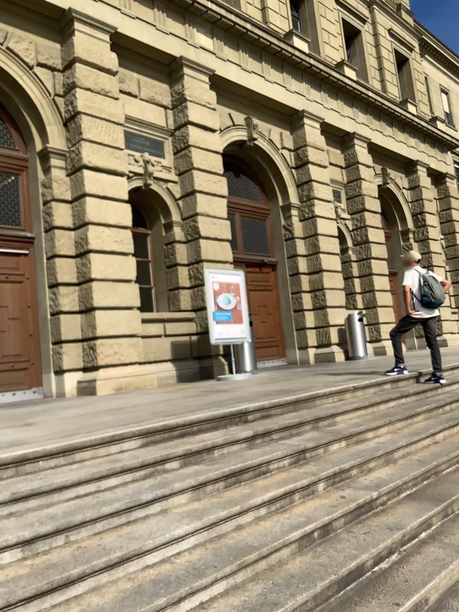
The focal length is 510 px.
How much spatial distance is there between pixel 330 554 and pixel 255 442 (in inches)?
50.6

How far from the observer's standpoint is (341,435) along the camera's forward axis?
4531 mm

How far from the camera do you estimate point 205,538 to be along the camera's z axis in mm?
2846

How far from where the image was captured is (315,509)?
11.1 ft

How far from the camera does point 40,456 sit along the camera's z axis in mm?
3303

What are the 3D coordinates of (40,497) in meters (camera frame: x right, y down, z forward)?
(-1.04, 1.10, 2.85)

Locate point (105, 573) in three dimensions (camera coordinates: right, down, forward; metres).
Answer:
(-0.59, 1.31, 2.45)

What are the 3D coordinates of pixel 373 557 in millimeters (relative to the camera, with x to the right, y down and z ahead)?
(831, 1482, 2959)

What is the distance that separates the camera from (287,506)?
3346 mm

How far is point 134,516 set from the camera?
287 centimetres

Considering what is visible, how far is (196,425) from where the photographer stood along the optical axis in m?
4.22

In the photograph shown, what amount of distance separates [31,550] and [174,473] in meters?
1.02

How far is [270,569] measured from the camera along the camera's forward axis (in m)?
2.76

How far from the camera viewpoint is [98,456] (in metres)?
3.42
